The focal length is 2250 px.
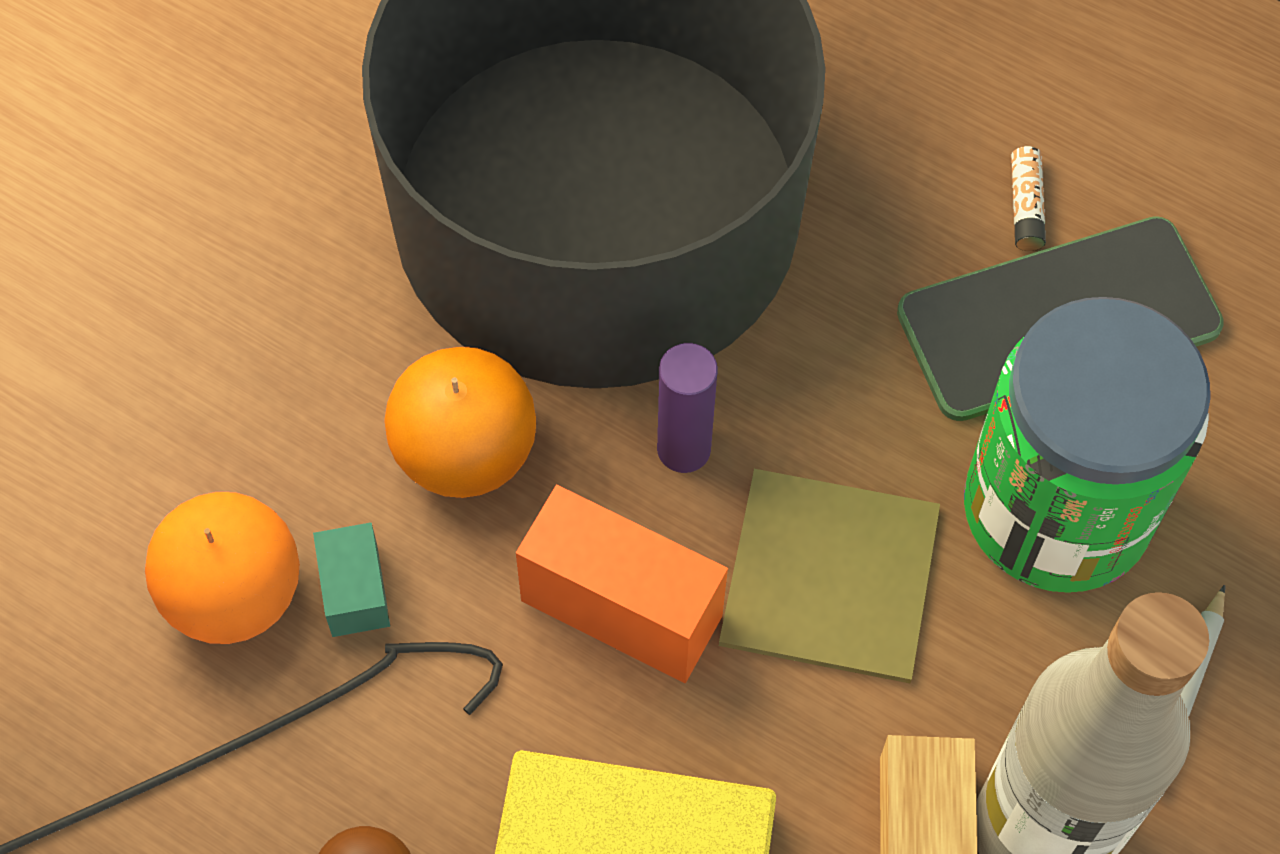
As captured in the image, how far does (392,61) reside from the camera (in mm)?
1013

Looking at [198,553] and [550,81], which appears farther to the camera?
[550,81]

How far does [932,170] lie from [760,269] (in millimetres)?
135

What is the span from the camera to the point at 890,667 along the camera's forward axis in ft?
3.173

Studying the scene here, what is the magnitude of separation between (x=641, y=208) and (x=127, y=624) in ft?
1.007

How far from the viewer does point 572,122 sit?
3.571 ft

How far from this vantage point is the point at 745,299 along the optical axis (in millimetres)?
1010

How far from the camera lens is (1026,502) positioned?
922 mm

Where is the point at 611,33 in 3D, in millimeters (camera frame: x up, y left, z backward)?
(193, 14, -1104)

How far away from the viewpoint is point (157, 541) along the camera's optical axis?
941 millimetres

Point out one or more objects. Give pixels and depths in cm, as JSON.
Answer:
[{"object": "block", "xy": [351, 579], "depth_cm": 96.1}, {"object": "tile", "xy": [830, 576], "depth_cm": 98.5}]

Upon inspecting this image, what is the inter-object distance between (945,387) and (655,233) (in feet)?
0.511

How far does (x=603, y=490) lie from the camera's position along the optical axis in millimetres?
1008

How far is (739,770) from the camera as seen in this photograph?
3.123 feet

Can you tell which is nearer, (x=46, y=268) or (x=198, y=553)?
(x=198, y=553)

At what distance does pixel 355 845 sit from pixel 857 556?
254mm

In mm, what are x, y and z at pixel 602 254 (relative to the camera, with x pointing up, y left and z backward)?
(81, 18, -1056)

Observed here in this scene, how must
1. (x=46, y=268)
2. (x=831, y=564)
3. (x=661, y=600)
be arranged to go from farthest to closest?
(x=46, y=268)
(x=831, y=564)
(x=661, y=600)
